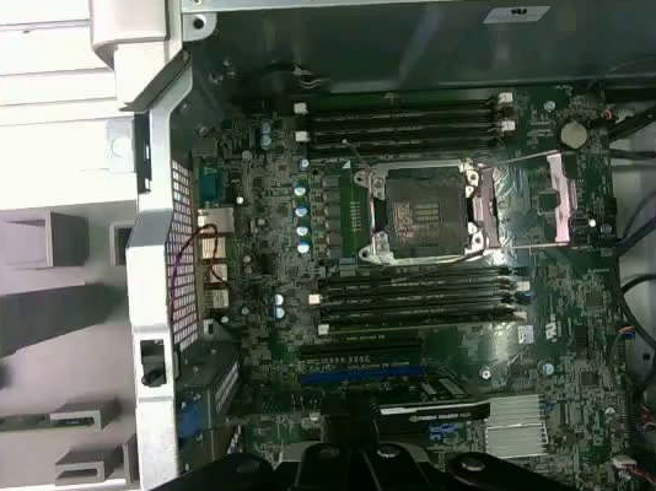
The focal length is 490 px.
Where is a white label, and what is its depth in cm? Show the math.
Location: (530, 15)
Edges: (488, 15), (545, 13)
Apparent span = √((545 − 488)² + (15 − 13)²) = 57 px
Actual span ≈ 3.0 cm
Distance from the camera = focal length × actual span / apparent span = 490 × 3.0 / 57 = 25.8 cm
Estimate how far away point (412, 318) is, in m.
0.356
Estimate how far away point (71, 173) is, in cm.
37.3
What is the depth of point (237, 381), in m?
0.337
